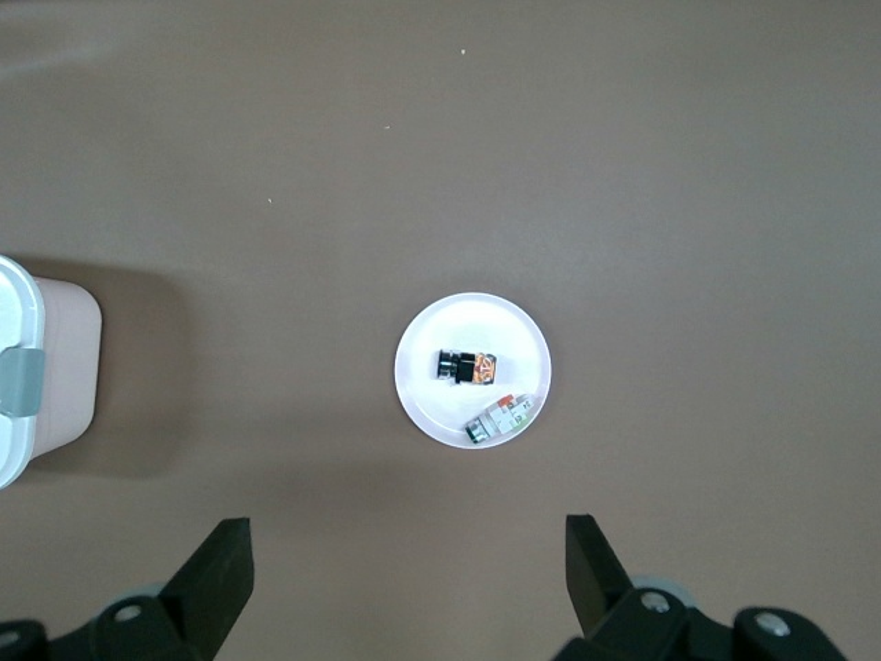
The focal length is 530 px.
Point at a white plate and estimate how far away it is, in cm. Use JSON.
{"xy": [426, 373], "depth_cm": 64.1}
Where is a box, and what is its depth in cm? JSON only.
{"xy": [21, 373], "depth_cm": 49.8}
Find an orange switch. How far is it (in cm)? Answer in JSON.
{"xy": [465, 368], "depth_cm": 61.7}
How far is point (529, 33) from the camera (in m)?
0.635
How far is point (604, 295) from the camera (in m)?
0.640
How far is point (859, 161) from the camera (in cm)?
63.1
